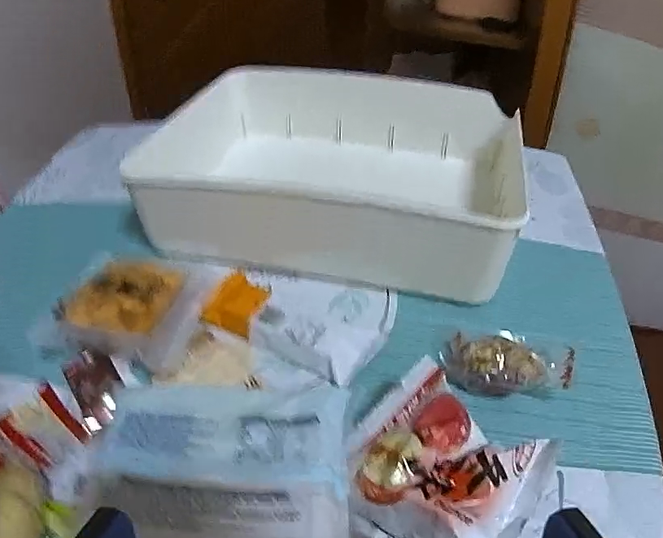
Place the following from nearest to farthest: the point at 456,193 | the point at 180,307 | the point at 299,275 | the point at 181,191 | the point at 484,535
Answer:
the point at 484,535 → the point at 180,307 → the point at 181,191 → the point at 299,275 → the point at 456,193

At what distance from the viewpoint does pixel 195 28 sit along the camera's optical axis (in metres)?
1.47

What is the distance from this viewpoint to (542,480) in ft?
0.69

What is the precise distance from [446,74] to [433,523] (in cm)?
124.9

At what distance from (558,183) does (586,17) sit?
49.2 cm

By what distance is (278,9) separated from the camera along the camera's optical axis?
140.4cm

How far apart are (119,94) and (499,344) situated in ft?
5.49

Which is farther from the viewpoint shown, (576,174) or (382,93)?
(576,174)

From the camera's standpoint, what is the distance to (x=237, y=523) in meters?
0.19

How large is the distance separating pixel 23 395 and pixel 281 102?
394 mm

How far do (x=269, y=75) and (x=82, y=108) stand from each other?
116.3cm

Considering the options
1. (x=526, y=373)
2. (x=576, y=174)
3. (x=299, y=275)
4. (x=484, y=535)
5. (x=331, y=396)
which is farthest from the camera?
(x=576, y=174)

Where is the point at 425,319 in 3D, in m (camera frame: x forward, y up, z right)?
(0.351, -0.036, 0.067)

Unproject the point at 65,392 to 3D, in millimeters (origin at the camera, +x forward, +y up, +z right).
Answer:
(307, -79, -189)

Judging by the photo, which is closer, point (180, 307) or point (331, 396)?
point (331, 396)

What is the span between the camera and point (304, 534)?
0.612 ft

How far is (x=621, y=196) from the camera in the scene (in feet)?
3.18

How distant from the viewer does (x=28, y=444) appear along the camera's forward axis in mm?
231

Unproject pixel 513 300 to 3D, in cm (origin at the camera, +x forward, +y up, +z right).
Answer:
(36.7, -2.1, 14.1)

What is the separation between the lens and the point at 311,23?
4.670 feet

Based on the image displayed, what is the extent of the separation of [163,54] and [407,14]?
0.94m

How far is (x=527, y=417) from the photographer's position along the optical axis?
288 mm
